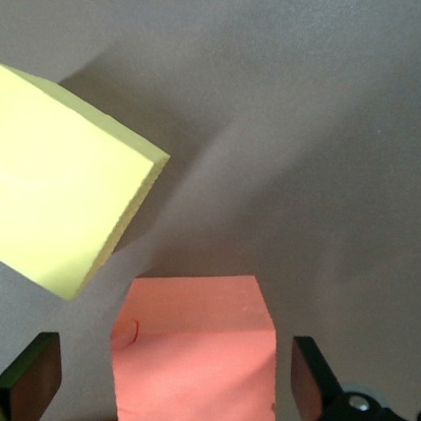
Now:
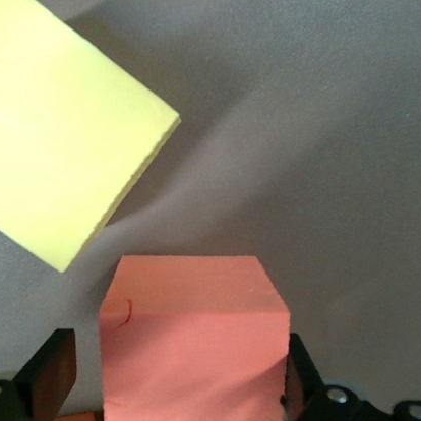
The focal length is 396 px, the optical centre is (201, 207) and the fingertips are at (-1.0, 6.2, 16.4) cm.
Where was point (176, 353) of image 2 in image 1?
[178, 367]
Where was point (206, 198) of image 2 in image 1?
[201, 222]
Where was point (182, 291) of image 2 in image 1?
[183, 312]
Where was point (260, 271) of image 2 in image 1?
[256, 290]
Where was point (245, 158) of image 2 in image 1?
[231, 183]
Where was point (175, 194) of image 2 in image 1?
[172, 221]
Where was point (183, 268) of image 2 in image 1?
[184, 288]
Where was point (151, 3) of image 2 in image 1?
[134, 56]
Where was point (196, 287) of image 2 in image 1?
[196, 307]
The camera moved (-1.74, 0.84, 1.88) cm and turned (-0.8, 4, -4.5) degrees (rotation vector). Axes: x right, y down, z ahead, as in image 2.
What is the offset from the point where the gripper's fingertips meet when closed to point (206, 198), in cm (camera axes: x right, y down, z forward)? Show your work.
In image 1: (201, 222)
Lens distortion: small
With the camera's turn undone = (201, 222) rotated by (0.8, -4, 4.5) degrees = (172, 215)
Parallax in x = 172 - 206 = -34 px
Pixels from centre = 172 - 201 = -29 px
Depth = (focal length · move right - pixels from centre · move ahead) / parallax = (396 · (-1.74) - (-29) · 1.88) / (-34) = (-689.04 - (-54.52)) / (-34) = -634.52 / (-34) = 18.7 cm
Right of the camera = (x - centre x) · depth / focal length = (206 - 201) · 18.7 / 396 = 0.2 cm
Down from the camera = (y - centre y) · depth / focal length = (198 - 207) · 18.7 / 396 = -0.4 cm
Offset = (right, down, depth) - fingertips = (0.2, -0.4, 18.7) - (-1.0, 6.2, 16.4) = (1.2, -6.6, 2.3) cm
Between the fingers? no
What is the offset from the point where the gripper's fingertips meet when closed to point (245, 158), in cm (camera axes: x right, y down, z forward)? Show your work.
In image 1: (231, 183)
Lens distortion: small
With the camera's turn undone = (231, 183) rotated by (0.8, -4, 4.5) degrees = (205, 179)
Parallax in x = 205 - 245 = -40 px
Pixels from centre = 205 - 201 = 4 px
Depth = (focal length · move right - pixels from centre · move ahead) / parallax = (396 · (-1.74) - 4 · 1.88) / (-40) = (-689.04 - 7.52) / (-40) = -696.56 / (-40) = 17.4 cm
Right of the camera = (x - centre x) · depth / focal length = (245 - 201) · 17.4 / 396 = 1.9 cm
Down from the camera = (y - centre y) · depth / focal length = (158 - 207) · 17.4 / 396 = -2.2 cm
Offset = (right, down, depth) - fingertips = (1.9, -2.2, 17.4) - (-1.0, 6.2, 16.4) = (2.9, -8.4, 1.0) cm
Between the fingers? no
